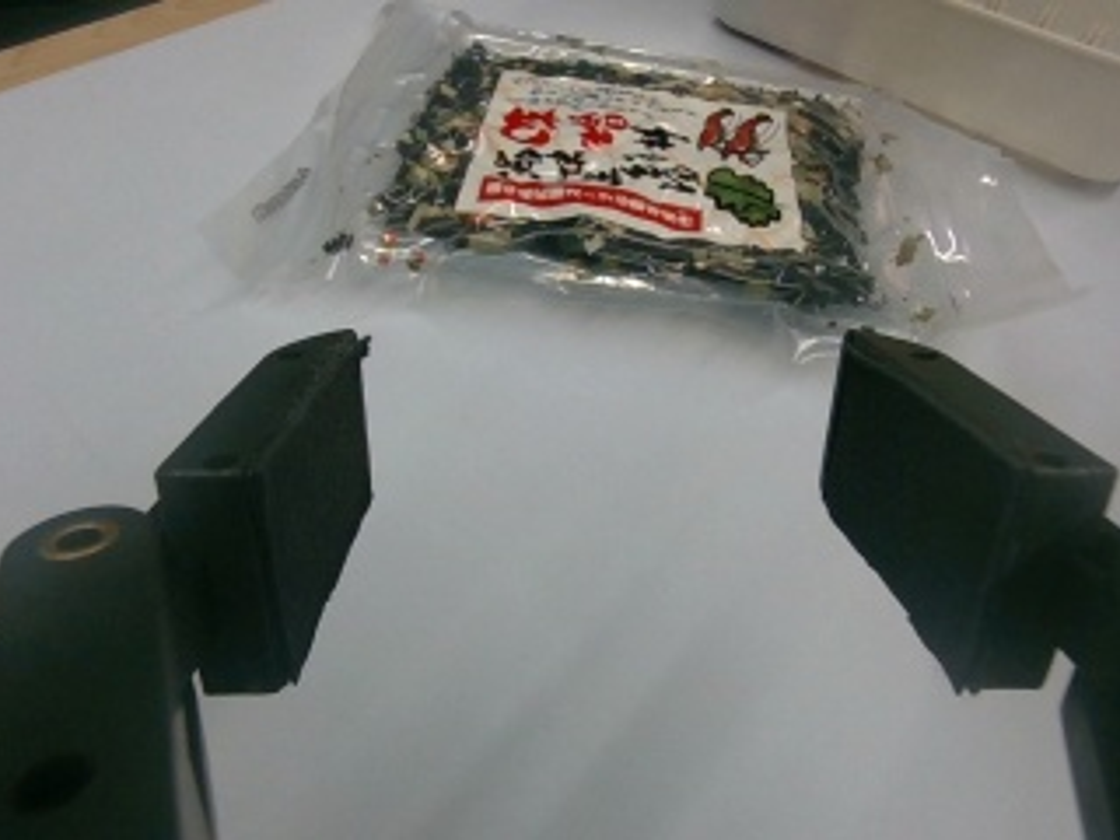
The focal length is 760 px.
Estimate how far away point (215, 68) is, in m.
0.332
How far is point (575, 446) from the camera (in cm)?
21.9
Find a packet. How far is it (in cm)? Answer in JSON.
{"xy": [572, 166], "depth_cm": 27.6}
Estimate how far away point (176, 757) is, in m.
0.050
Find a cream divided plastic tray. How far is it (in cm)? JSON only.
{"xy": [1079, 78], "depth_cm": 29.3}
